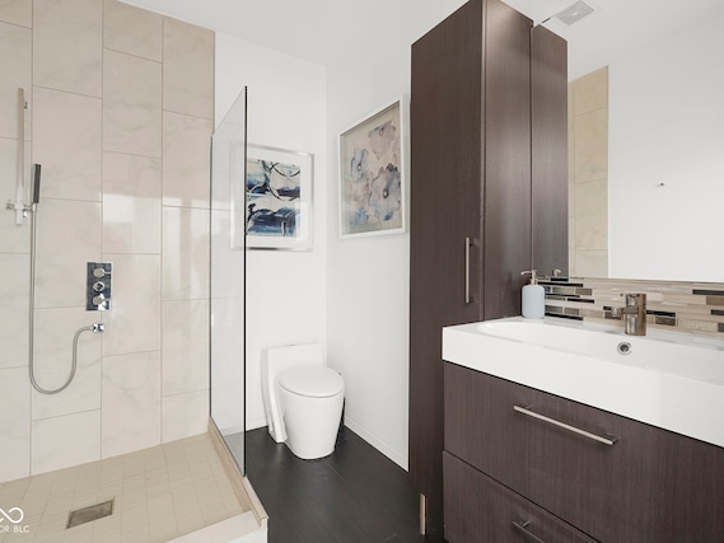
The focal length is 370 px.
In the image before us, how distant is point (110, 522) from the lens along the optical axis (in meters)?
1.65

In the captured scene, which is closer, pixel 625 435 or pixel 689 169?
pixel 625 435

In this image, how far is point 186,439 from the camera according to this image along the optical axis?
2376 millimetres

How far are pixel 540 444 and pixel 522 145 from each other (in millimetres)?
1092

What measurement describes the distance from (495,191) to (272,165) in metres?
1.74

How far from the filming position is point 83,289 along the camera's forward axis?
211cm

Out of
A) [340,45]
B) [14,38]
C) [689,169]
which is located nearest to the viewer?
[689,169]

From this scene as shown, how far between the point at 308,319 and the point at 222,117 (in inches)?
59.2

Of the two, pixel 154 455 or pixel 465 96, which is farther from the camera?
pixel 154 455

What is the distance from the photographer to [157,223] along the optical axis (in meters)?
2.30

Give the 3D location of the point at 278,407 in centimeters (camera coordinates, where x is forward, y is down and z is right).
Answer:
(239, 87, -53)

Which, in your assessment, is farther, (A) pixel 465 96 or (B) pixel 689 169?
(A) pixel 465 96

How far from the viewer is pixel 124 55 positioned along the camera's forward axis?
7.20ft

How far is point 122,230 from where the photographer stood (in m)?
2.20

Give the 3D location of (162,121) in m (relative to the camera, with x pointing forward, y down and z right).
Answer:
(2.30, -0.91, -1.20)

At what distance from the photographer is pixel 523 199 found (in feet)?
4.76

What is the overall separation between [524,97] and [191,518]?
2286mm

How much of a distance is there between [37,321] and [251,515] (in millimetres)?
1511

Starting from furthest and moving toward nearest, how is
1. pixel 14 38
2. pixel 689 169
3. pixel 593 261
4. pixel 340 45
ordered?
pixel 340 45
pixel 14 38
pixel 593 261
pixel 689 169

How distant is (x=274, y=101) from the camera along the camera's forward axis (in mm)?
2646

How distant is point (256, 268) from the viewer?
102 inches

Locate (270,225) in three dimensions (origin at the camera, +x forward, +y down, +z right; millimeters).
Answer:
(2621, -320, -634)

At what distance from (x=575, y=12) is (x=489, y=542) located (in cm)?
187
